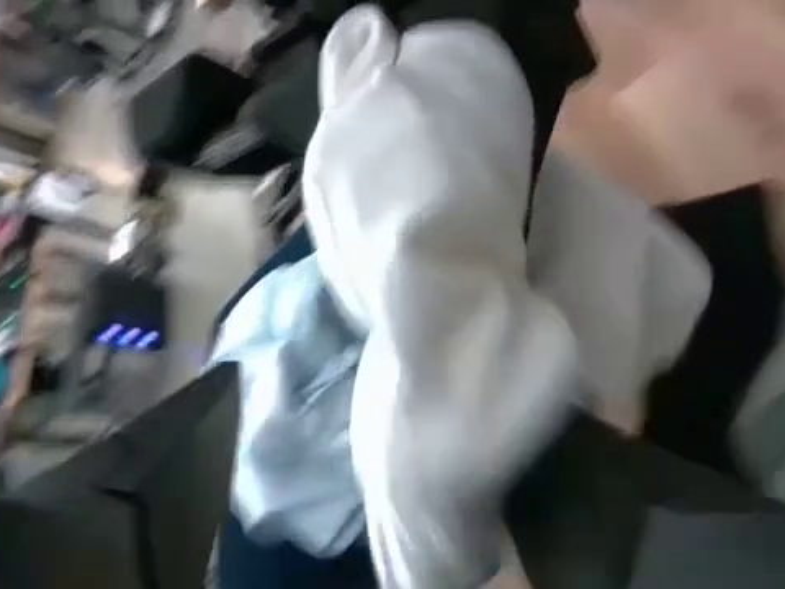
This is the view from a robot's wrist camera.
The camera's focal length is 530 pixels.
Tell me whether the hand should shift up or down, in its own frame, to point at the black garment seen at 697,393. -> down
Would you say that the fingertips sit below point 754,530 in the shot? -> no
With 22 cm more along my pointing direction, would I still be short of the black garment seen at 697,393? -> no
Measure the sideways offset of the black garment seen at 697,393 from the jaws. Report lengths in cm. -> 18.4 cm right
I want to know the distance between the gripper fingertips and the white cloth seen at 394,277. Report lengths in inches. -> around 1.2 in
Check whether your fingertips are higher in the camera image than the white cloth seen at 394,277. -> no
